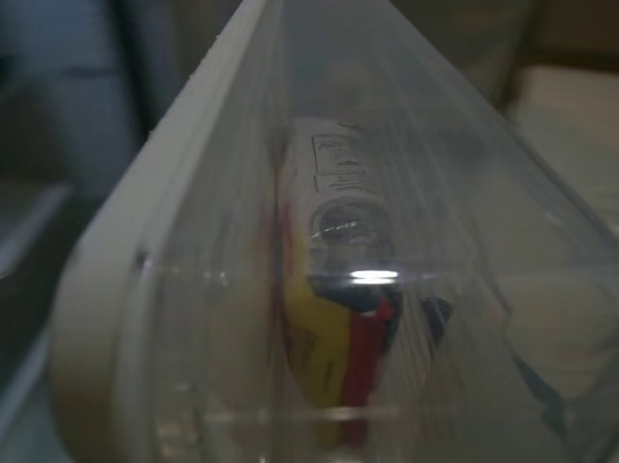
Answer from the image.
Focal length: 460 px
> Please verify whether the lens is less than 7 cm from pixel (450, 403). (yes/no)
no
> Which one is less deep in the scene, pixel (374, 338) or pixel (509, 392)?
pixel (374, 338)
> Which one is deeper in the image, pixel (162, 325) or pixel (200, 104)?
pixel (200, 104)
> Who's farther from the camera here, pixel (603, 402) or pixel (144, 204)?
pixel (603, 402)
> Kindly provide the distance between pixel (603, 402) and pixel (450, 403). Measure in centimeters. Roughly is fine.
roughly 4 cm
